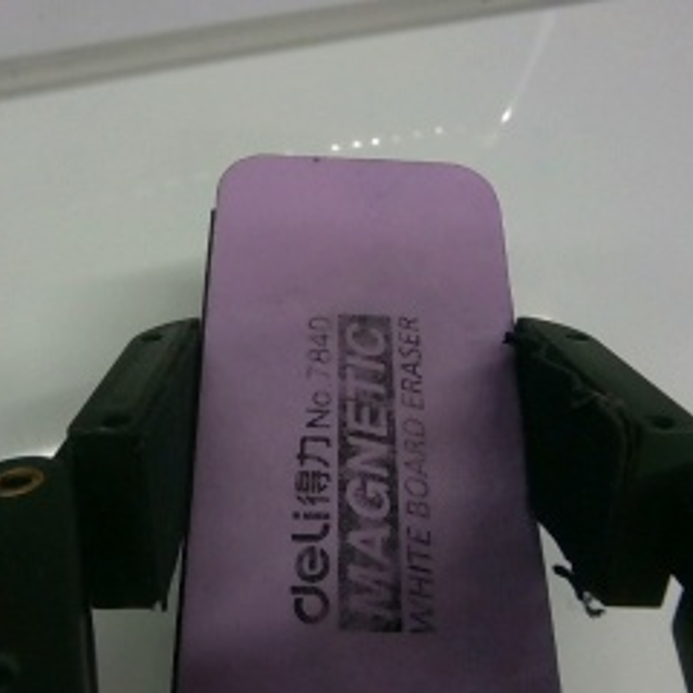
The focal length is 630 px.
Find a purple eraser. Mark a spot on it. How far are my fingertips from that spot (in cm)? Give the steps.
Where the fingertips would meet: at (354, 382), depth ≈ 11.2 cm
Purple eraser: at (362, 584), depth ≈ 7.6 cm
Forward = object depth − fingertip depth = 7.6 − 11.2 = -3.6 cm
Right of the fingertips ≈ -0.2 cm
Down from the fingertips ≈ 2.2 cm
Distance = √(forward² + right² + down²) = √((-3.6)² + (-0.2)² + 2.2²) = 4.2 cm
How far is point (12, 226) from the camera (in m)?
0.169
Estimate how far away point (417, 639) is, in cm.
7.4
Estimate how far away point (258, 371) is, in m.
0.087
